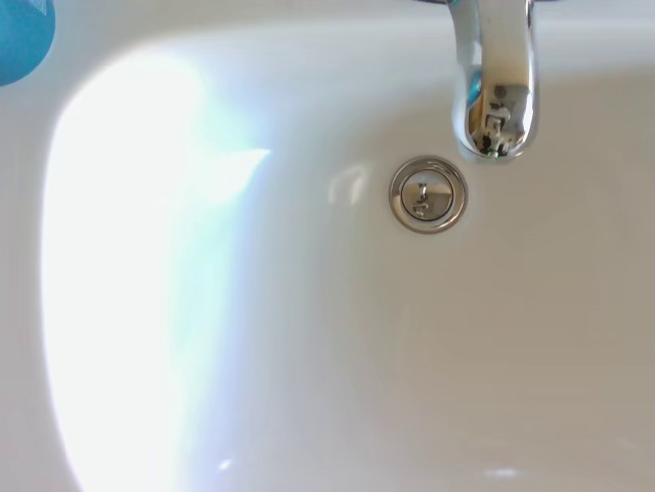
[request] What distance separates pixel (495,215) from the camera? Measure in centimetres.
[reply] 37.0cm.
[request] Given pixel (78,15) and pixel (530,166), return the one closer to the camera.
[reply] Pixel (78,15).
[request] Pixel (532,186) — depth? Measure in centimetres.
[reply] 37.0cm.
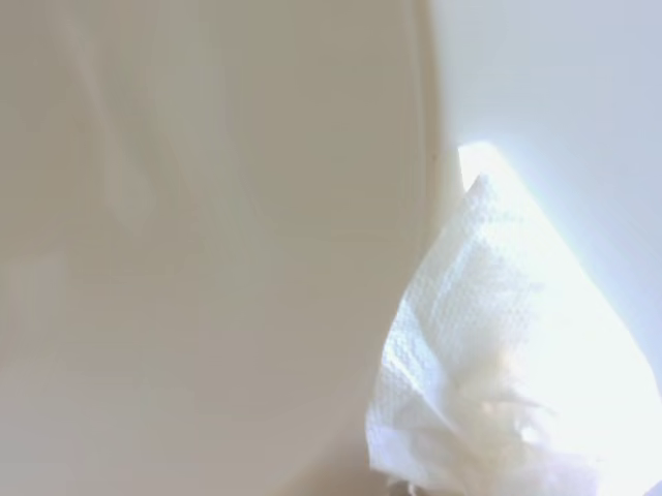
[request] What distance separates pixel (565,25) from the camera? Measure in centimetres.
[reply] 17.7cm.
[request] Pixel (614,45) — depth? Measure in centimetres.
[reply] 17.7cm.
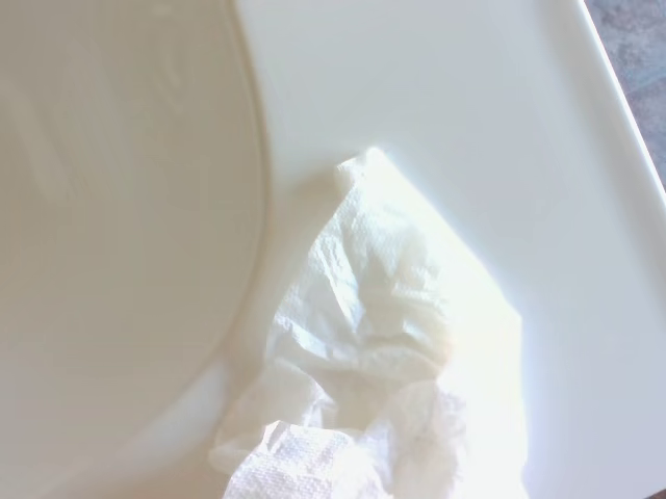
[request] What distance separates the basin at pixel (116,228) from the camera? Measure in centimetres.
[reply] 23.9cm.
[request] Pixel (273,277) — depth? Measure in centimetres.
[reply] 24.3cm.
